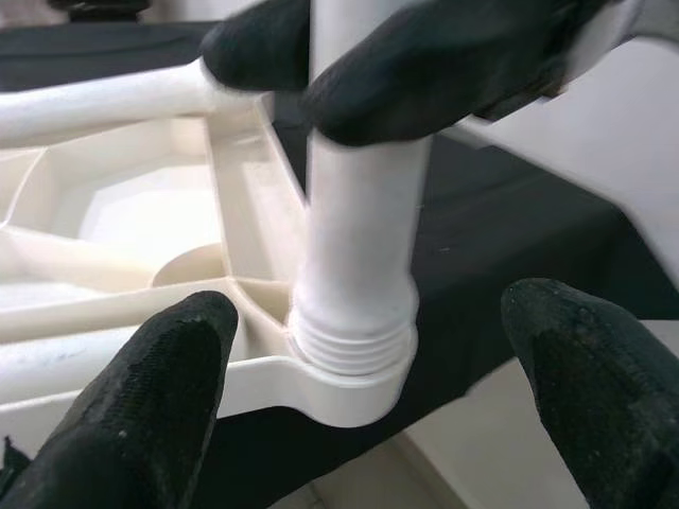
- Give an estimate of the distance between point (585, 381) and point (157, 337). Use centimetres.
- approx 7.3 cm
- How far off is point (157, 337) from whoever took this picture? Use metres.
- Close to 0.075 m.
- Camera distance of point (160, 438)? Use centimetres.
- It's about 6.3 cm away.
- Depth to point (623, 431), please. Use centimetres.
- 6.3 cm, roughly.
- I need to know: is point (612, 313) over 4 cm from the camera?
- Yes.
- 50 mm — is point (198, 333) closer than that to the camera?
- No.
